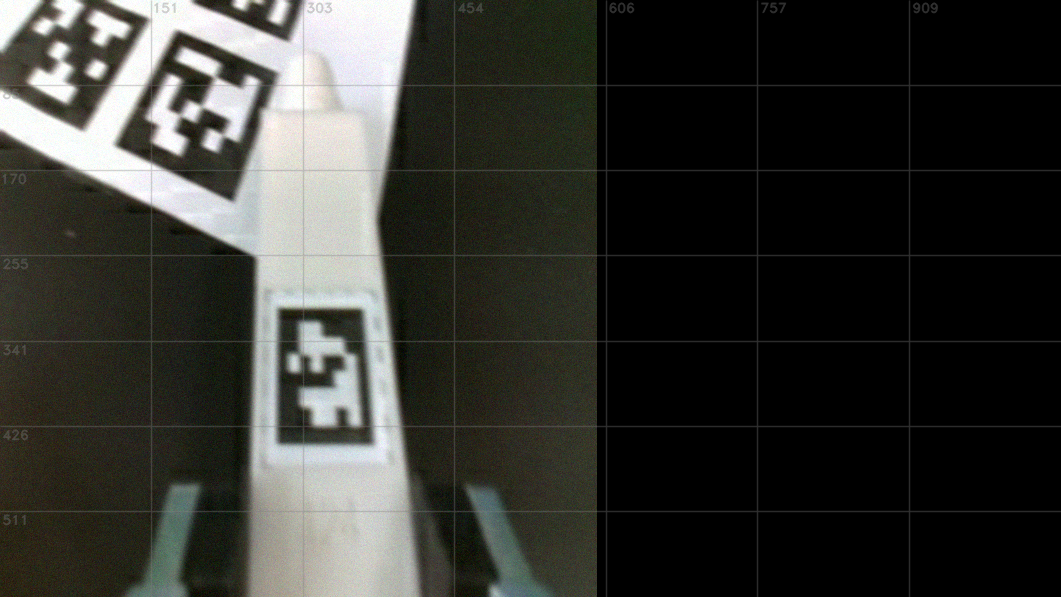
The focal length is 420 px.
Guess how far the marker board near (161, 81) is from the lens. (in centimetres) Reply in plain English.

The marker board near (161, 81) appears at a camera distance of 17.1 centimeters.

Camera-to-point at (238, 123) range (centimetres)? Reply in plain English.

The camera is separated from the point at (238, 123) by 16.4 centimeters.

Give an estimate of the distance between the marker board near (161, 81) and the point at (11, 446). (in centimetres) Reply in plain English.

Measured point to point, the marker board near (161, 81) and the point at (11, 446) are 9.5 centimeters apart.

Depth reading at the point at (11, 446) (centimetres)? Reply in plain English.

Along the camera's viewing axis, the point at (11, 446) is 11.2 centimeters out.

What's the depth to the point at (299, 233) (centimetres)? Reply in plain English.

The range from the camera to the point at (299, 233) is 9.8 centimeters.

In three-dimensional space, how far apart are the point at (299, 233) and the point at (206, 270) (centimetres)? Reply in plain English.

The 3D distance between the point at (299, 233) and the point at (206, 270) comes to 4.9 centimeters.

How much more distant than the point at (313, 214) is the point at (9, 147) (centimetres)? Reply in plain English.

The point at (9, 147) sits deeper in the scene than the point at (313, 214), by 5.3 centimeters.

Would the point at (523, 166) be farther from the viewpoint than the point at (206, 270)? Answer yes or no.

yes

